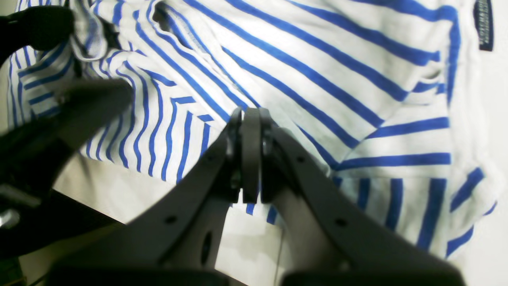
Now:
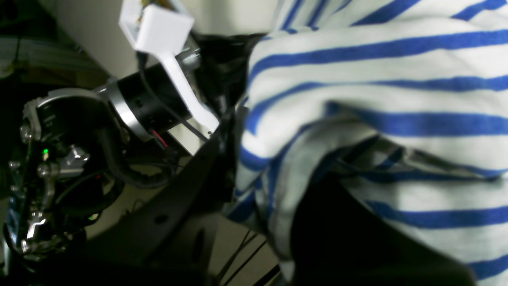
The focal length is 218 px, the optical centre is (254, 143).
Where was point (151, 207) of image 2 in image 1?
on the gripper
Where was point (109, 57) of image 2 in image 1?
out of view
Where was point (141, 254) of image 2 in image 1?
on the gripper
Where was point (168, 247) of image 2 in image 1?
on the gripper
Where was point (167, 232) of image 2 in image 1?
on the gripper
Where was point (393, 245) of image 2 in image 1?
on the gripper
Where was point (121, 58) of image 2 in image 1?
out of view
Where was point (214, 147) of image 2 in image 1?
on the gripper
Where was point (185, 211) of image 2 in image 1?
on the gripper
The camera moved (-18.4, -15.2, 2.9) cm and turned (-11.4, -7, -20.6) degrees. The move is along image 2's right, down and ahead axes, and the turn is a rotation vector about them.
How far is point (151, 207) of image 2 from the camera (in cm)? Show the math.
Match in image 1: it moves with the camera, so can't triangulate
Depth ~ 6.2 cm
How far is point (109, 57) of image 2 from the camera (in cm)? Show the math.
Match in image 1: out of view, so can't triangulate
Depth ~ 42.7 cm
